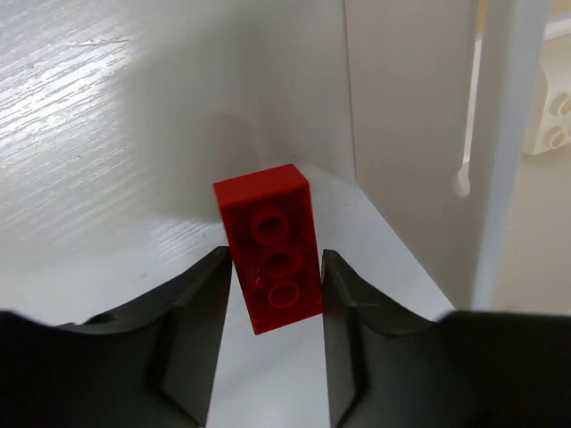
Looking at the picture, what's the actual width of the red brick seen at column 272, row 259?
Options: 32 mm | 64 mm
32 mm
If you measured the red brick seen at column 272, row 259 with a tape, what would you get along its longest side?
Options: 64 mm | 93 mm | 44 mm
64 mm
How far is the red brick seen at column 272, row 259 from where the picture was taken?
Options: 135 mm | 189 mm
135 mm
